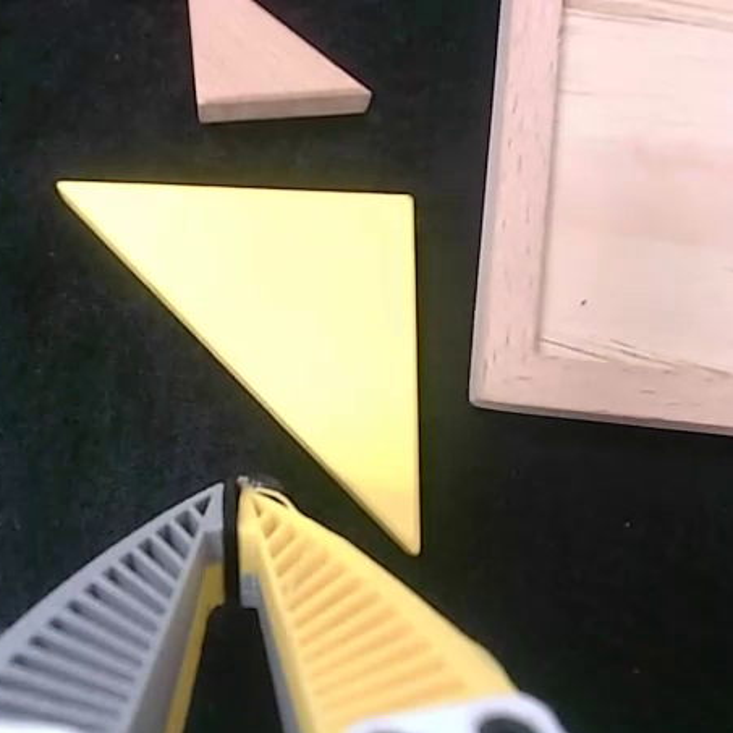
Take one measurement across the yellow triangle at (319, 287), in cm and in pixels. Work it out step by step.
True span ≈ 4.9 cm
Edge pixels: (231, 374), (412, 198)
Span in the image = √((412 − 231)² + (374 − 198)²) = 252 px
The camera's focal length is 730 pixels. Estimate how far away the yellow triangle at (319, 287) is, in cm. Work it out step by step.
Depth = focal length × true span / span in the image = 730 × 4.9 / 252 = 14.2 cm
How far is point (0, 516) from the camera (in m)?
0.137
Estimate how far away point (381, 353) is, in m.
0.141
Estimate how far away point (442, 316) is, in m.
0.143
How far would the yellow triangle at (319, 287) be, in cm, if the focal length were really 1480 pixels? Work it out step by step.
Depth = focal length × true span / span in the image = 1480 × 4.9 / 252 = 28.8 cm
